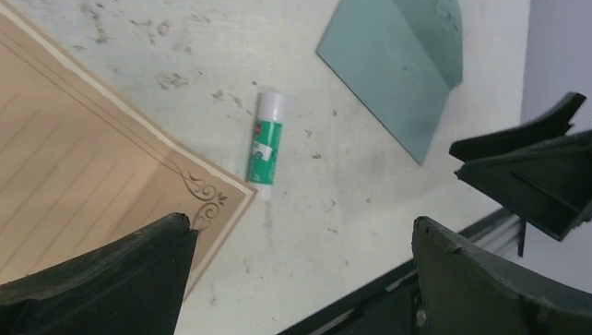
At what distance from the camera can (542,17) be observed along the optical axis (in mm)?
689

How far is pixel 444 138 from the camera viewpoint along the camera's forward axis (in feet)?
1.693

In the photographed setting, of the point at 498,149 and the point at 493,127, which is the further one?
the point at 493,127

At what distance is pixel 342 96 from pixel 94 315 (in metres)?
0.319

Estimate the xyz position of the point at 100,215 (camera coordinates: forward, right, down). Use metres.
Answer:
(0.247, -0.119, 0.029)

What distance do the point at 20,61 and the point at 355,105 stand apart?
26.8cm

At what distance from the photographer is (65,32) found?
22.3 cm

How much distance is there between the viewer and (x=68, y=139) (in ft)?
0.756

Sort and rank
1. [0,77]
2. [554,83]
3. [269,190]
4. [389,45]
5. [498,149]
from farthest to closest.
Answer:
[554,83] → [389,45] → [498,149] → [269,190] → [0,77]

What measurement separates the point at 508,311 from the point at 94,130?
23.5cm

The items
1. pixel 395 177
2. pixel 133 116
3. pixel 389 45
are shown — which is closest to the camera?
pixel 133 116

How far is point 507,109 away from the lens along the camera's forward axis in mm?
650

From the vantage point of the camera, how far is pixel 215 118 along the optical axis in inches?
11.43

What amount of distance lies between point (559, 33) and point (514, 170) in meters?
0.559

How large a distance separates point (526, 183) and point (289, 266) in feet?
0.673

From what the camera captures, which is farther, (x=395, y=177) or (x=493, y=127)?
(x=493, y=127)

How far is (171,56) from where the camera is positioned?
0.264m

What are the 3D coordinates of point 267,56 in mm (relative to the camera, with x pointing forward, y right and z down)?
(314, -22, -86)

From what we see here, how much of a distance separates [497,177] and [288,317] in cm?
21.9

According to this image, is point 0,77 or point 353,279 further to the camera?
point 353,279

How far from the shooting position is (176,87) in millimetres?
268

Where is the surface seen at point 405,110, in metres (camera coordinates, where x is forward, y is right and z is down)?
(0.446, 0.123, -0.064)

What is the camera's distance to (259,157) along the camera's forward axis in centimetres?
30.3
